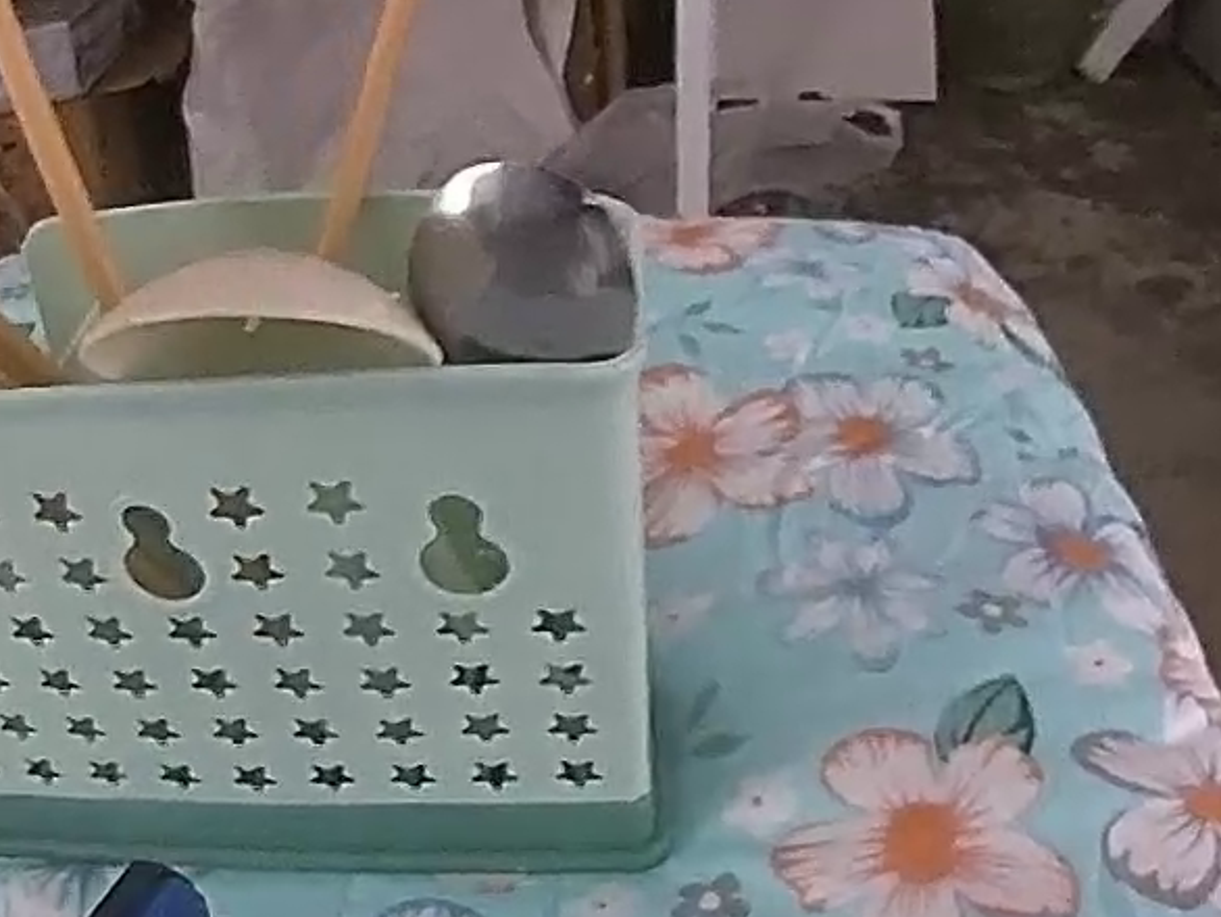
In an unaltered print of this photo, which half, right or left, should you tell a friend to check for the part of the basket at x=232, y=615? Answer: Left
If the basket at x=232, y=615 were knocked straight sideways toward the closer of the photo's left and right edges, which edge would it head for, right or left? Answer: Left
